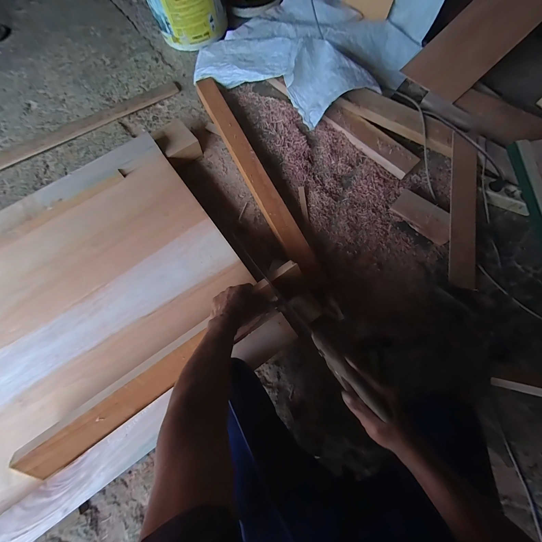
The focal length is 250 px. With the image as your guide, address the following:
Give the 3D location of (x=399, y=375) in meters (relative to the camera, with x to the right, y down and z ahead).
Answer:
(0.307, 0.251, 0.597)

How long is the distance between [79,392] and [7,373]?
0.170 meters

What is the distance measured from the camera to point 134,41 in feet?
3.248

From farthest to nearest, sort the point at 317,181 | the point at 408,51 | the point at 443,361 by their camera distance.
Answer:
the point at 408,51
the point at 317,181
the point at 443,361

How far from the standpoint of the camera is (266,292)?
1.836 ft

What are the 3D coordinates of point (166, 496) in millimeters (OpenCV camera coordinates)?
(-88, 191, 211)

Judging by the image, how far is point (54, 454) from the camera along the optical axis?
19.44 inches

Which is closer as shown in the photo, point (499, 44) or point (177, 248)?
point (177, 248)

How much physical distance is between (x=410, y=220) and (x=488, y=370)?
0.423 meters

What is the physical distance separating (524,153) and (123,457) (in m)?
1.239

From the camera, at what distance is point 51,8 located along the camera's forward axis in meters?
1.053

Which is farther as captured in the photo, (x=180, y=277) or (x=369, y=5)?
(x=369, y=5)

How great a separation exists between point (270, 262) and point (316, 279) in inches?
5.20

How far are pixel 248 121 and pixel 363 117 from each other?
0.380 m

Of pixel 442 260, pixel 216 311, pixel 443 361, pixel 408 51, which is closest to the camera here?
pixel 216 311

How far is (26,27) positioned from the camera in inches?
40.36

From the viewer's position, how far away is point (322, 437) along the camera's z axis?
59.9 cm

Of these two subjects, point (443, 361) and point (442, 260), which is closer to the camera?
point (443, 361)

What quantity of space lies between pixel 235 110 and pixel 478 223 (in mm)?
826

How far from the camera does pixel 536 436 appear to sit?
569 mm

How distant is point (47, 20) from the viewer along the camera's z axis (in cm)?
103.3

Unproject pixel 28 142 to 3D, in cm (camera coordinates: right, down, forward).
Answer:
(-84.7, -45.0, 87.2)

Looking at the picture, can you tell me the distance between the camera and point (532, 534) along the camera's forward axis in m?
0.528
